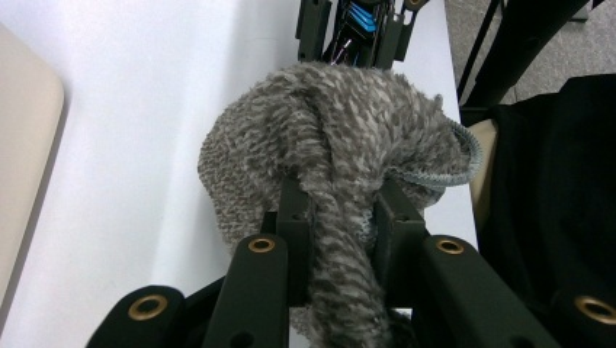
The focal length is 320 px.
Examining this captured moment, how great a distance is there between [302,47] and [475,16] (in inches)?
48.31

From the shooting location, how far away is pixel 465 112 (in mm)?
481

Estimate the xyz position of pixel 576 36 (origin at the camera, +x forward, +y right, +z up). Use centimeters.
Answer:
(108.6, 92.8, 47.7)

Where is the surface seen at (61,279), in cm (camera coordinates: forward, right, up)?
(20.7, -16.4, -7.0)

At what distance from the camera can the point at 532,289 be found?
0.907ft

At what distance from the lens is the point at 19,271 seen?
20.8 cm

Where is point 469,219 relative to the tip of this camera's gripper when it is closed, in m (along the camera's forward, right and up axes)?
(0.110, 0.105, -0.025)

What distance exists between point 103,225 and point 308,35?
0.19m

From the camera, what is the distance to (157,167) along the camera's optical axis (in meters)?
0.23

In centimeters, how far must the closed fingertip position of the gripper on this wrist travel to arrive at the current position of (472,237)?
15.4

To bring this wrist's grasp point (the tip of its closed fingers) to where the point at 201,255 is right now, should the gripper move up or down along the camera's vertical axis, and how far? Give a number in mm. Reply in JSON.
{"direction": "down", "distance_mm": 48}

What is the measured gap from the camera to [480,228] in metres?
0.32

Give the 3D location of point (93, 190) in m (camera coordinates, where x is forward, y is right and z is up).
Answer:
(0.226, -0.155, -0.012)

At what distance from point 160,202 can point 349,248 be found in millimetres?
188

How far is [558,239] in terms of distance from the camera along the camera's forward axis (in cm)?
27.5

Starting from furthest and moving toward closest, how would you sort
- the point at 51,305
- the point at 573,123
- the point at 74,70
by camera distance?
the point at 573,123 → the point at 74,70 → the point at 51,305

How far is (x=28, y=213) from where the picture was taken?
8.27 inches

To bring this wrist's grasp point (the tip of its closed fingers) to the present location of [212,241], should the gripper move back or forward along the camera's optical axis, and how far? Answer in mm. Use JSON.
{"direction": "forward", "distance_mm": 103}

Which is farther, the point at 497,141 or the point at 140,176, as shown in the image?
the point at 497,141

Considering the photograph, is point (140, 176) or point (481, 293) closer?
point (481, 293)

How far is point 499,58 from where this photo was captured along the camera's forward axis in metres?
0.43

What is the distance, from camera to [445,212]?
8.84 inches

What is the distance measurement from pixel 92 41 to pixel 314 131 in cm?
27.4

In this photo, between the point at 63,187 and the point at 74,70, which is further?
the point at 74,70

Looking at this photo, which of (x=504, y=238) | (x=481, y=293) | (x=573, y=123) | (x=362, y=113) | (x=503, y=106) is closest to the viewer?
(x=481, y=293)

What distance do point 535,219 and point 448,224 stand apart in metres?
0.12

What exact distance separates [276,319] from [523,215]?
320mm
